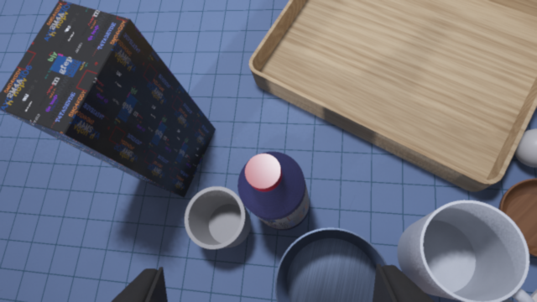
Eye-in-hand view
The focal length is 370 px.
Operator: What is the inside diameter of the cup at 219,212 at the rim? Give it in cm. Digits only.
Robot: 5.9
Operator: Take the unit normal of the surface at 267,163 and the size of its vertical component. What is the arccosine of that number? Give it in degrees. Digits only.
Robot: 0
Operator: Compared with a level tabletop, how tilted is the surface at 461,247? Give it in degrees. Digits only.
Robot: 0
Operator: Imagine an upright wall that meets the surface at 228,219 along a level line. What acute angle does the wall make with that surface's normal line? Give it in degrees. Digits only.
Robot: 0
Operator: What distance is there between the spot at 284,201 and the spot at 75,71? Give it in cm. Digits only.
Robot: 19.8
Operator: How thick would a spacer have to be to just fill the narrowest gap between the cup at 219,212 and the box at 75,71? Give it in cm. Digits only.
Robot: 3.5
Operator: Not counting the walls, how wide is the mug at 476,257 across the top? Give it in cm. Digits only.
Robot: 7.9
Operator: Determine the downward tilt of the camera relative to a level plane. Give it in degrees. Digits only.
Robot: 70
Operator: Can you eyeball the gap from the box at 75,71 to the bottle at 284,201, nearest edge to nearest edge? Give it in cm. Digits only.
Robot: 9.0
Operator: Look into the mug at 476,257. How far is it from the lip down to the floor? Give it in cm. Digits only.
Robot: 10.8
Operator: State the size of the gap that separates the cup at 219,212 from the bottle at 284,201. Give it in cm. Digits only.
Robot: 0.6
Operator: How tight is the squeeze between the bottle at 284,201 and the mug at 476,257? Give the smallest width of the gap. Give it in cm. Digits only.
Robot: 10.7
